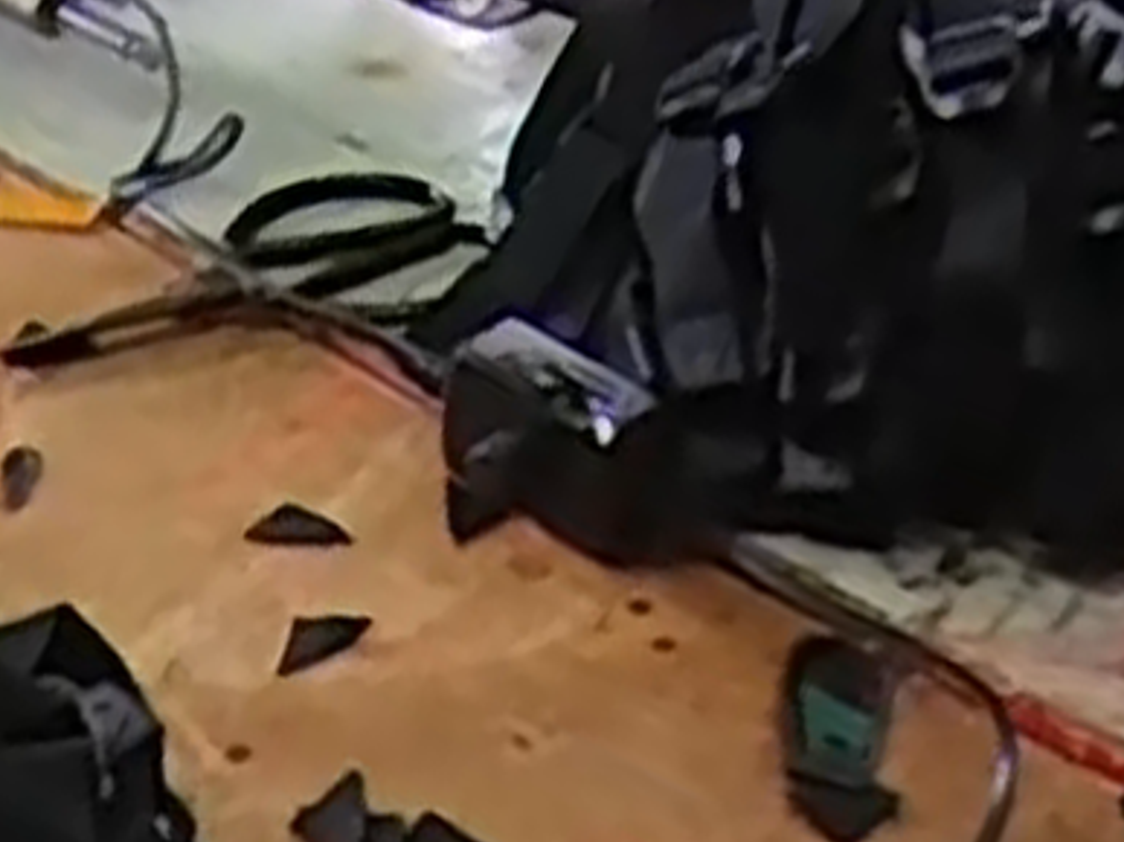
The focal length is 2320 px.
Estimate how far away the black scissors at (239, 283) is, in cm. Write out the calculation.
Edge pixels: (0, 348), (437, 376)
True size parallel to the image plane ≈ 15.4 cm
Size in the image = √((437 - 0)² + (376 - 348)²) = 438 px
Depth = focal length × true size / size in the image = 2320 × 15.4 / 438 = 81.6 cm
